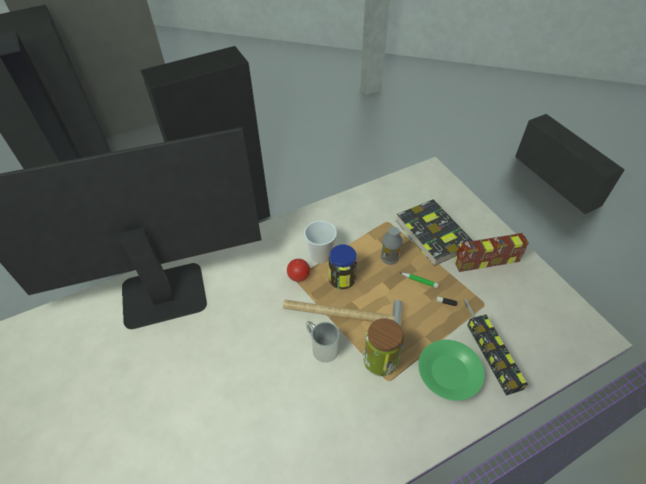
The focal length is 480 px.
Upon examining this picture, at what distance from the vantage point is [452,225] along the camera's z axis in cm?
143.7

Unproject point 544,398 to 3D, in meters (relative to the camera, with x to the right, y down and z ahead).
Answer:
(0.521, 0.369, 1.123)

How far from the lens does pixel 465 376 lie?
115.7 centimetres

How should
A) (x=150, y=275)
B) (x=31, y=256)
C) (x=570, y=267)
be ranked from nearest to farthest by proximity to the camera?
1. (x=31, y=256)
2. (x=150, y=275)
3. (x=570, y=267)

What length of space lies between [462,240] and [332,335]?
1.617 ft

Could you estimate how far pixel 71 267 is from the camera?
113.7 centimetres

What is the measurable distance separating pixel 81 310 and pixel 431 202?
1062 millimetres

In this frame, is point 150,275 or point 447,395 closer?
point 447,395

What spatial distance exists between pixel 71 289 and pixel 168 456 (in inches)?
67.12

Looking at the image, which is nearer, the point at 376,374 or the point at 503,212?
the point at 376,374

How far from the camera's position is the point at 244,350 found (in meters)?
1.212

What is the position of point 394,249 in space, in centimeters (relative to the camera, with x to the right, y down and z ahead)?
(19.9, 2.1, 132.8)

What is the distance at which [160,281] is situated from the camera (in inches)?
48.31

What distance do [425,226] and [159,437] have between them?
2.984 feet

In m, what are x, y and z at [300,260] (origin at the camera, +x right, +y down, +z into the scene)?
(-0.061, 0.052, 1.319)

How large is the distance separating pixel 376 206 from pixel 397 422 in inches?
27.13

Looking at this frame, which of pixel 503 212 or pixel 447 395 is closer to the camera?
pixel 447 395

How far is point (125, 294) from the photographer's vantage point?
1316 millimetres

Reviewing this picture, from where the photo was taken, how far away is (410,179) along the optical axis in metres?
1.613

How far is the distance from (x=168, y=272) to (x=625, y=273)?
2.287 m

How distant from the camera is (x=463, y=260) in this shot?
132.1 cm

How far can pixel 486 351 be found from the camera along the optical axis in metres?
1.174

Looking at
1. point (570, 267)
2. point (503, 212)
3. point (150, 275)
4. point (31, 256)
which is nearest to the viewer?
point (31, 256)
